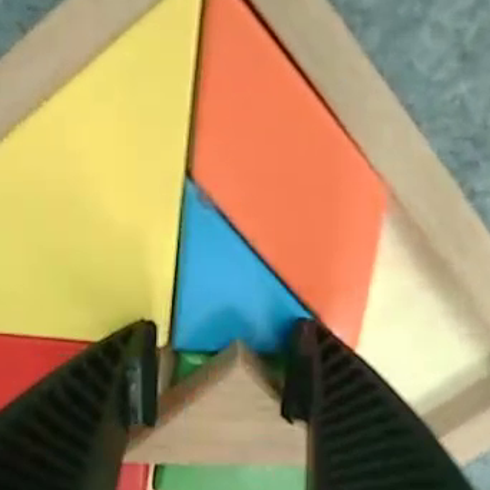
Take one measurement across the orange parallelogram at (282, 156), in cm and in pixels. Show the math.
Real size ~ 2.5 cm
Edges: (218, 206), (332, 119)
Size in pixels = sqrt((332 - 218)**2 + (206 - 119)**2) = 143 px
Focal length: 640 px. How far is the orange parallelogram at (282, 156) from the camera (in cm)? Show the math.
Depth = focal length * real size / size in pixels = 640 * 2.5 / 143 = 11.2 cm
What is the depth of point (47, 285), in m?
0.121
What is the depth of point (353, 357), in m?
0.107
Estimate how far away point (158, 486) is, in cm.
13.8
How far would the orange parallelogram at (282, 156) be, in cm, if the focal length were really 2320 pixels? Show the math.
Depth = focal length * real size / size in pixels = 2320 * 2.5 / 143 = 40.6 cm
